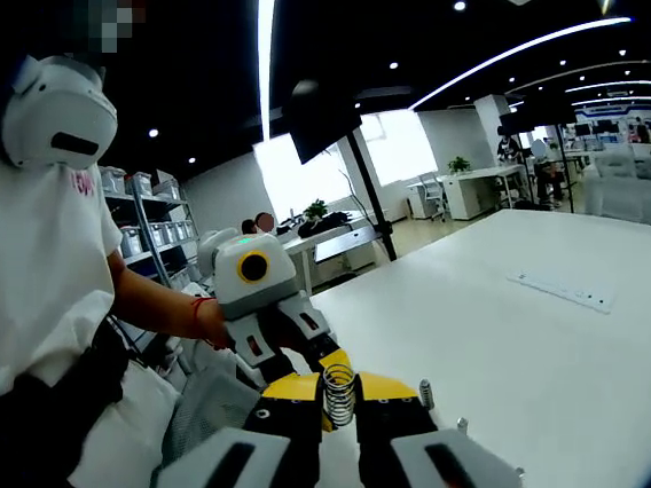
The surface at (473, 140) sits 501.3 cm from the camera.
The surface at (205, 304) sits 26.4 cm from the camera.
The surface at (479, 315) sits 39.9 cm from the camera.
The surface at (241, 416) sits 28.7 cm from the camera.
